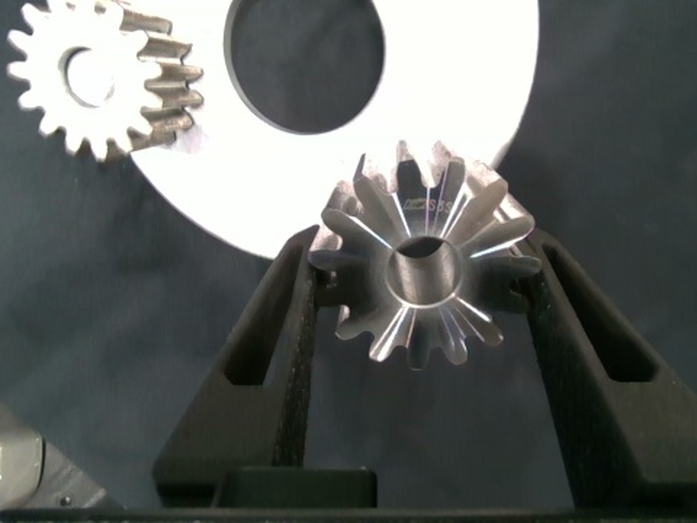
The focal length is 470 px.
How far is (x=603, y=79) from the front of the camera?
5.67 inches

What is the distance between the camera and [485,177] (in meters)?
0.097

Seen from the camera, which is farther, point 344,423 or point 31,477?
point 31,477

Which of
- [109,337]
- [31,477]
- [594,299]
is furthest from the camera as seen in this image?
[31,477]

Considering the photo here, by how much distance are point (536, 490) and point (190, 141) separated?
201 millimetres

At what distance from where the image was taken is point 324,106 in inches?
6.08

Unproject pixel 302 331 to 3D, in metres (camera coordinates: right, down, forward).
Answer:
(-0.009, 0.013, 0.090)

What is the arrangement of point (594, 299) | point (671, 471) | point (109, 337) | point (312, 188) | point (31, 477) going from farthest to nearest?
point (31, 477), point (109, 337), point (312, 188), point (594, 299), point (671, 471)

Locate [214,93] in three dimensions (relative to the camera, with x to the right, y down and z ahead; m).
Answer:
(-0.042, -0.053, 0.152)

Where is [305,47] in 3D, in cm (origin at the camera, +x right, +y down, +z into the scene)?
(-1.3, -6.8, 15.0)

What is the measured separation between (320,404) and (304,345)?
0.119 m

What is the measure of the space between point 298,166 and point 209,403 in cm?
9.8

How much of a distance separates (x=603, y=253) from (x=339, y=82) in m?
0.109

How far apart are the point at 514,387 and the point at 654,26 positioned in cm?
13.4

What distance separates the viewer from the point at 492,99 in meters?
0.141

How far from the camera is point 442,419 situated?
196mm

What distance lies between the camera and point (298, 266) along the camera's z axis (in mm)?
106

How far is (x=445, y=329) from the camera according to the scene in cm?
10.6

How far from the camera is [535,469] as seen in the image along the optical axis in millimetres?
200

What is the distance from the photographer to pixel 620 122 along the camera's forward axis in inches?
5.81

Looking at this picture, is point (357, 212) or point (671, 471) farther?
point (357, 212)

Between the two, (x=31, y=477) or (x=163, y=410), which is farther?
(x=31, y=477)

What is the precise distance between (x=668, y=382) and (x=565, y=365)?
0.017 meters
